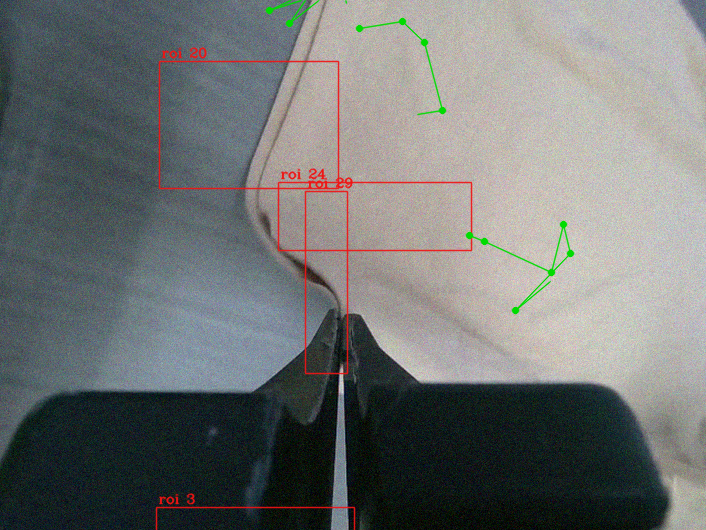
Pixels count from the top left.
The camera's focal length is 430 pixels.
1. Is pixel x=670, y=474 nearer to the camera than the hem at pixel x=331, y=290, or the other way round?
hem at pixel x=331, y=290
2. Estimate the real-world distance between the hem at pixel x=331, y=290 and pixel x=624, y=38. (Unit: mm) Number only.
318
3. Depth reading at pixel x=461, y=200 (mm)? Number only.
322
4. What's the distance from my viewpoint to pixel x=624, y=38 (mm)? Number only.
352
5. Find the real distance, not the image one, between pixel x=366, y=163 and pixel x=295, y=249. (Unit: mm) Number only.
74
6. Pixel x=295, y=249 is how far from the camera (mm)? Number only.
279
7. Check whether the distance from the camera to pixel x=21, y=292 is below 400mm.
Yes
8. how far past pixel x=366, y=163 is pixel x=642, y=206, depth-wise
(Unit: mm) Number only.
115
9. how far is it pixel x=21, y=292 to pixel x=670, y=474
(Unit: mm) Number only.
657
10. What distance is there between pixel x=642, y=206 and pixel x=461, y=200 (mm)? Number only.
207
